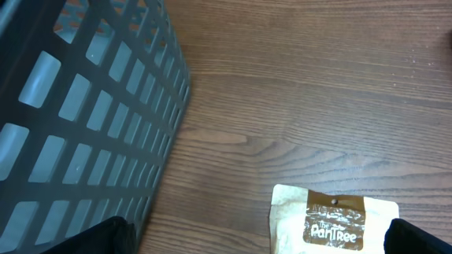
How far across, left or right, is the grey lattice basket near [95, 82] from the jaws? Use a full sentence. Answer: Seen from the wrist camera, the grey lattice basket near [95, 82] is offset from the fingertips by 4.0in left.
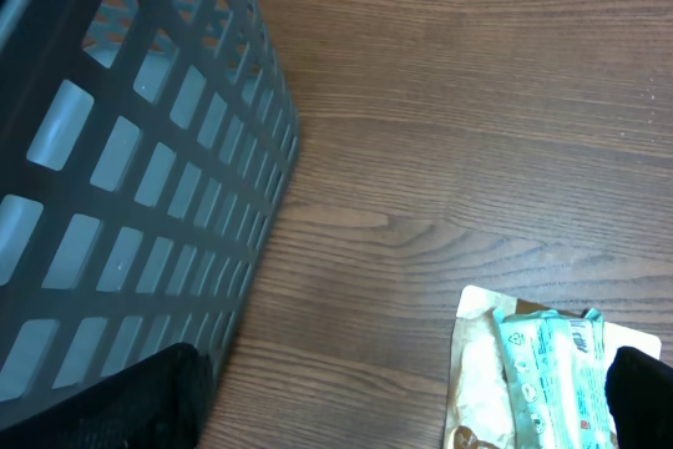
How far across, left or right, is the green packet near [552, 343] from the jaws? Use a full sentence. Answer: Seen from the wrist camera, the green packet near [552, 343] is offset from the fingertips by 4.3in right.
